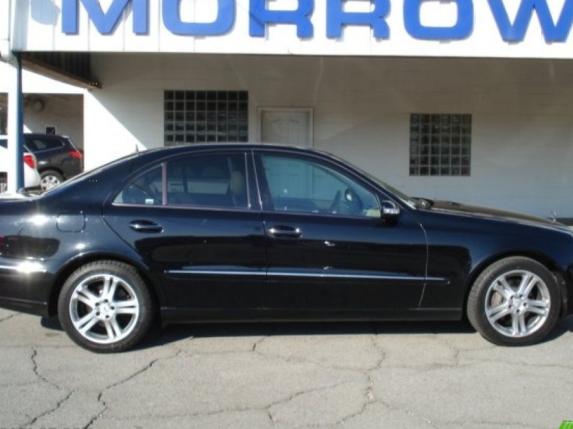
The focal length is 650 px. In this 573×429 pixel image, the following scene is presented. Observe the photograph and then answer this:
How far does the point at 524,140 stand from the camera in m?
12.0

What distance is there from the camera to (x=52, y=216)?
15.5ft

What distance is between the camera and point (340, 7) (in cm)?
778

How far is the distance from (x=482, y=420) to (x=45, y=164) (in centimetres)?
1376

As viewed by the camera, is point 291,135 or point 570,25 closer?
point 570,25

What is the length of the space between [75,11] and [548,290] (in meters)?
6.11

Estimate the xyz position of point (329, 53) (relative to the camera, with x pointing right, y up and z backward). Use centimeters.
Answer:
(54, 199, -790)

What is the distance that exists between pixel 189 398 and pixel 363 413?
1081mm

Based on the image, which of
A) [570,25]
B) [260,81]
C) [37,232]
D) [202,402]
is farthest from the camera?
[260,81]

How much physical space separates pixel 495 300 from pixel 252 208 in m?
2.00

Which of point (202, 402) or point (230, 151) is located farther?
point (230, 151)

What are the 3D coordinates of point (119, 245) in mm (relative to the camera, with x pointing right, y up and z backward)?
(-1208, -222, -4672)

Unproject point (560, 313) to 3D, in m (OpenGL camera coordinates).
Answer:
(2.16, -0.78, -5.08)

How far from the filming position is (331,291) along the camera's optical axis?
4790 millimetres

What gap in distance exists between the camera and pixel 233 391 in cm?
415

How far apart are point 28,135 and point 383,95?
8.59m

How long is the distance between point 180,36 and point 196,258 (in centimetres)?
402

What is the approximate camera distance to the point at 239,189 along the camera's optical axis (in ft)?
16.0

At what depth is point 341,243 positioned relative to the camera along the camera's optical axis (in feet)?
15.6

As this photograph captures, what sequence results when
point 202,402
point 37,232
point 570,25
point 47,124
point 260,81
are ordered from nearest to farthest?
point 202,402, point 37,232, point 570,25, point 260,81, point 47,124

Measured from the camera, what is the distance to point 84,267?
4732mm

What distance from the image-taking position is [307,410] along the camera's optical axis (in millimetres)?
3862

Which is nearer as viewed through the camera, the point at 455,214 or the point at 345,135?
the point at 455,214
